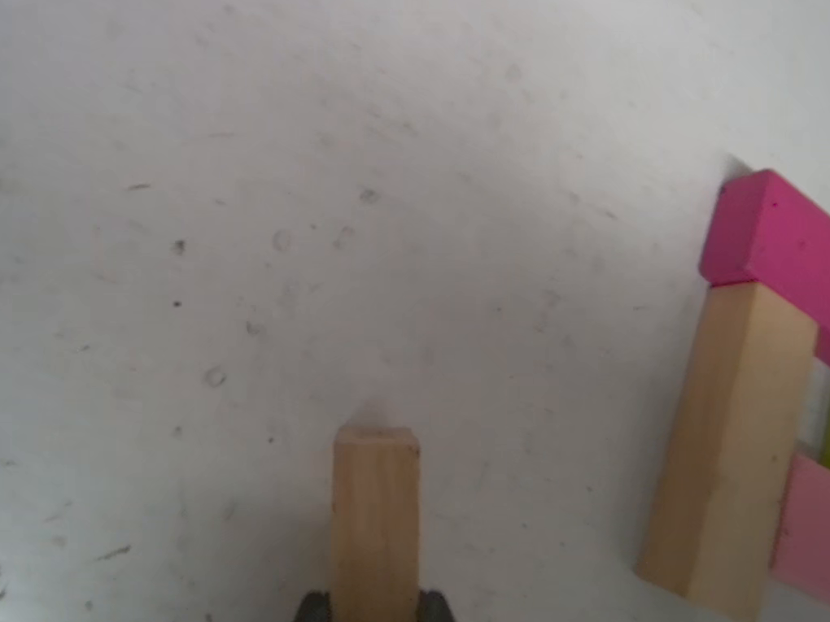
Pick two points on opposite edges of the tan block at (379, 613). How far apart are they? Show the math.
Real size ≈ 1.4 cm
Edges: (329, 613), (417, 614)
Size in the image = √((417 − 329)² + (614 − 613)²) = 88 px
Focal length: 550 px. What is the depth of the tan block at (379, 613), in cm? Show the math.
Distance from the camera = focal length × real size ÷ size in the image = 550 × 1.4 ÷ 88 = 8.8 cm
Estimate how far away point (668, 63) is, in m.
0.15
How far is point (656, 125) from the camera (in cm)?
15.1
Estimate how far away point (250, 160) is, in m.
0.11
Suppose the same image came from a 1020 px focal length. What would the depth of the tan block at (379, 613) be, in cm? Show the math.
Distance from the camera = focal length × real size ÷ size in the image = 1020 × 1.4 ÷ 88 = 16.2 cm
